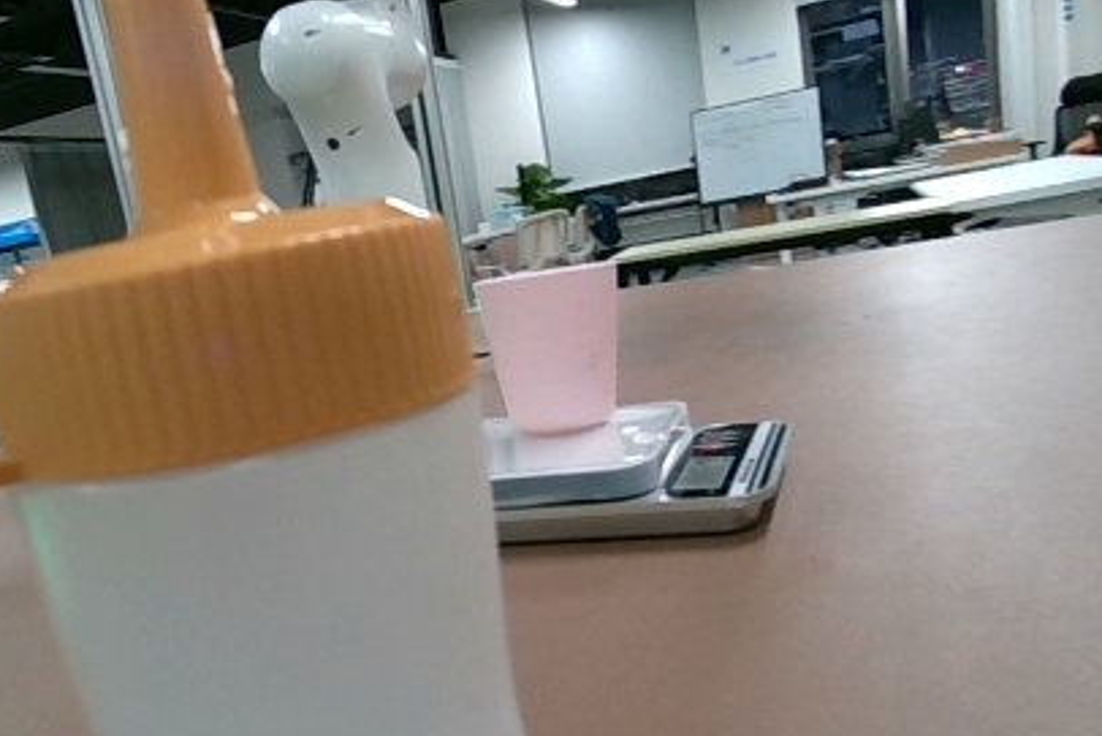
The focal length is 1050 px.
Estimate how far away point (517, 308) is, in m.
0.544
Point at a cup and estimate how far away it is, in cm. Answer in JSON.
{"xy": [549, 319], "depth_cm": 54.3}
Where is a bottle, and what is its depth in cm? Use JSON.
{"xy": [234, 408], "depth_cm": 7.8}
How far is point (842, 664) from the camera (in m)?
0.332
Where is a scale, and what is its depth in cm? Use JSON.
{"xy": [652, 473], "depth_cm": 48.7}
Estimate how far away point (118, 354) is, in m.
0.077
